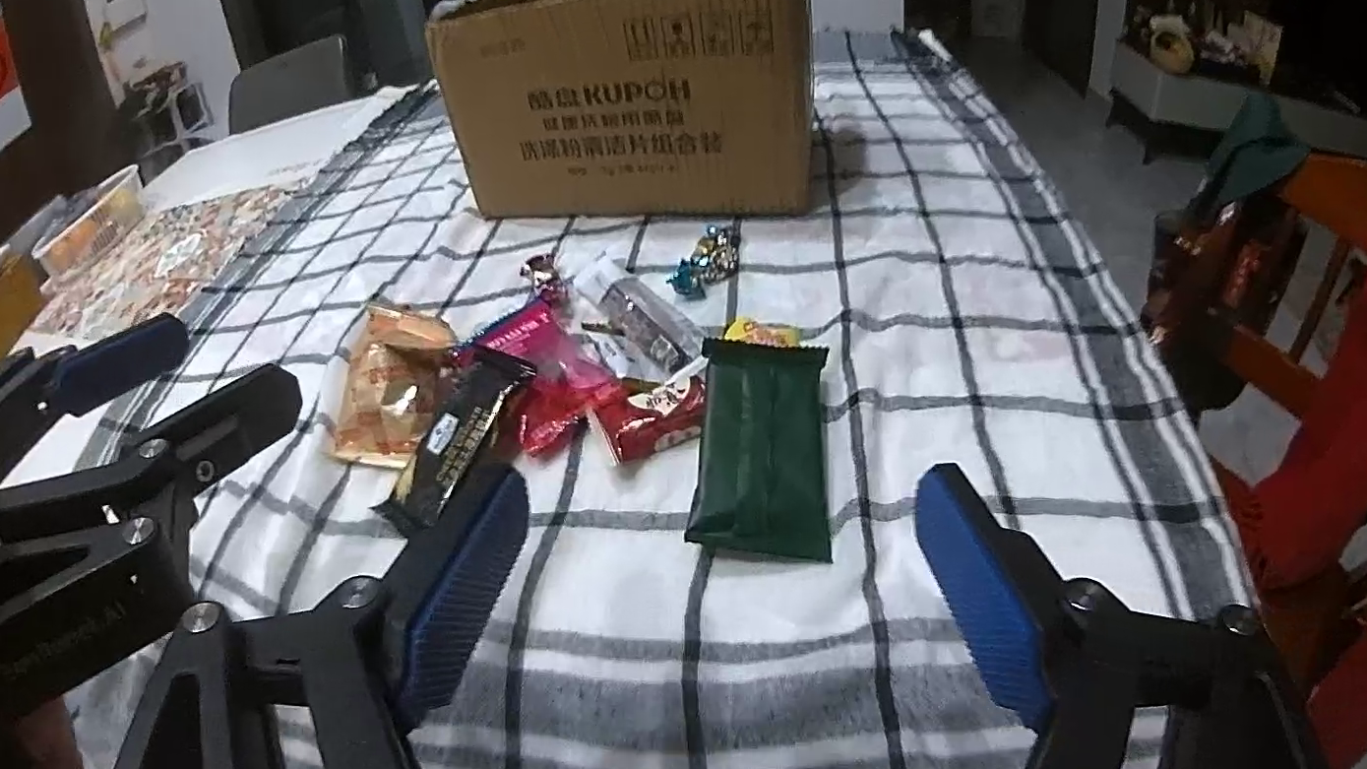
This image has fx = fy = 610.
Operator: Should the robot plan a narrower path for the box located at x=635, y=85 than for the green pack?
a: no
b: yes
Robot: a: no
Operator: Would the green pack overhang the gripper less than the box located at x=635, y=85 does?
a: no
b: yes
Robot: b: yes
